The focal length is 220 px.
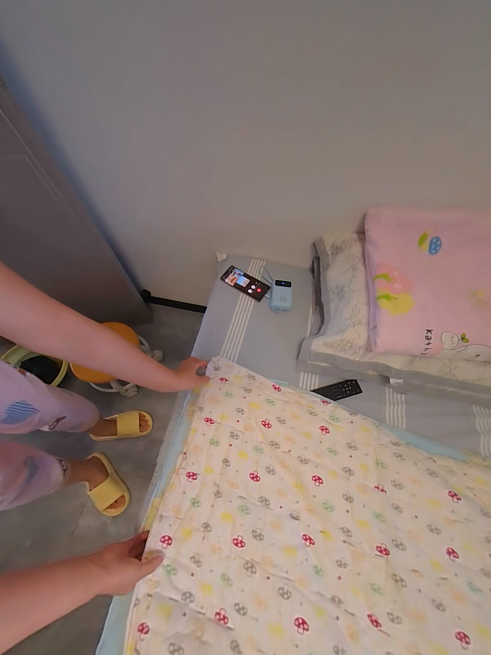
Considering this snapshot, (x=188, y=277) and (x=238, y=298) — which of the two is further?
(x=188, y=277)

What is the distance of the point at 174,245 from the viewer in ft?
2.668

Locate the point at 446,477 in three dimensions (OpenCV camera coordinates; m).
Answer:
(0.449, 0.336, 0.495)

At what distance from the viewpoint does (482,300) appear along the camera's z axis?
482mm

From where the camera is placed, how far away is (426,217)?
53.9 centimetres

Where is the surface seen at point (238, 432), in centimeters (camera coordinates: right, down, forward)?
(-1.7, 25.1, 52.7)

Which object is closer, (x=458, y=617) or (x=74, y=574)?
(x=74, y=574)

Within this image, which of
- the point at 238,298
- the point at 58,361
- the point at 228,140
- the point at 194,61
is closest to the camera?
the point at 194,61

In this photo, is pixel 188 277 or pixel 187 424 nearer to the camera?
pixel 187 424

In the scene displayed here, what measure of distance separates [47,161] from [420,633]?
3.862ft

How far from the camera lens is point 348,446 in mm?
521

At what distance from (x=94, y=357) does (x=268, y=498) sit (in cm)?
44.8

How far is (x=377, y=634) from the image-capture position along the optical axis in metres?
0.392

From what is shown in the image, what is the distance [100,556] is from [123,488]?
55.6 cm

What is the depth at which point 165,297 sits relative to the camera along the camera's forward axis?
113.1 cm

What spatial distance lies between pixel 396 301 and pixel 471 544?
1.625 feet

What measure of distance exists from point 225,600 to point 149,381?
16.56 inches

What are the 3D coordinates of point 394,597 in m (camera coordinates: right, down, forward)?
(0.273, 0.493, 0.404)

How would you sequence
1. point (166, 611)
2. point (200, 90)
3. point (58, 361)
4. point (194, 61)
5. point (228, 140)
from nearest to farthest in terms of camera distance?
point (194, 61), point (200, 90), point (228, 140), point (166, 611), point (58, 361)

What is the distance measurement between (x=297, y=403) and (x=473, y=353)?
0.384m

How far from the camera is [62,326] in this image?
1.043ft

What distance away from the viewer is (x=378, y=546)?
43.3cm

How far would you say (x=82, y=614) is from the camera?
67.9 cm
